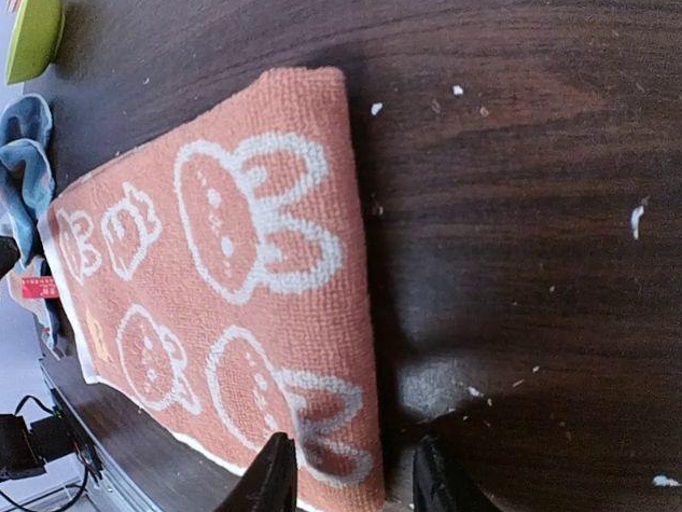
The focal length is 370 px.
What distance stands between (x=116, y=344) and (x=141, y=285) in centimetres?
5.7

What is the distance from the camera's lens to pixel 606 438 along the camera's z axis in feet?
0.212

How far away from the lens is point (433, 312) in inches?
3.42

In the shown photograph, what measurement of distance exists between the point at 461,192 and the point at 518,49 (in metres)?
0.036

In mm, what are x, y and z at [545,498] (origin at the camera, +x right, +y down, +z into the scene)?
(56, 67, 74)

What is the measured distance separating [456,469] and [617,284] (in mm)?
53

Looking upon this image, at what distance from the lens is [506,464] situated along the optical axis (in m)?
0.080

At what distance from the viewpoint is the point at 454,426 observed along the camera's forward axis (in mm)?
87

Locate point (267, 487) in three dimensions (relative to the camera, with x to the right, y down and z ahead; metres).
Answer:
(-0.016, 0.049, 0.065)

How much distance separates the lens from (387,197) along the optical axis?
8.9cm

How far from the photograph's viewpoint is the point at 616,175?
5.9 centimetres

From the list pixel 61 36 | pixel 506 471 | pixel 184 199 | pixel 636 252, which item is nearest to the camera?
pixel 636 252

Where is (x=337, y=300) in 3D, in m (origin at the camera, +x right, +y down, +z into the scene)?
(-0.001, 0.010, 0.084)

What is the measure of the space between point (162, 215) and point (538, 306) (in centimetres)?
12.4

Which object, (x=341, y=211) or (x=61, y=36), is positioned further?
(x=61, y=36)

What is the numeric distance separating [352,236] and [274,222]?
1.9 centimetres

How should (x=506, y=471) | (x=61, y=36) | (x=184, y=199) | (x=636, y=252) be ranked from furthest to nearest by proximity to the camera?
(x=61, y=36)
(x=184, y=199)
(x=506, y=471)
(x=636, y=252)

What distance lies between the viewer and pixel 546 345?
72mm

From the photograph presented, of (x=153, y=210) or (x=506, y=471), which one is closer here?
(x=506, y=471)

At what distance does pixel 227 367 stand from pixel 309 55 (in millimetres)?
103

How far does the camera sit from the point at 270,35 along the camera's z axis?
0.103 metres

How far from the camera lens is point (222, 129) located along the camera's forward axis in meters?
0.091

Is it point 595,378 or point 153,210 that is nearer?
point 595,378
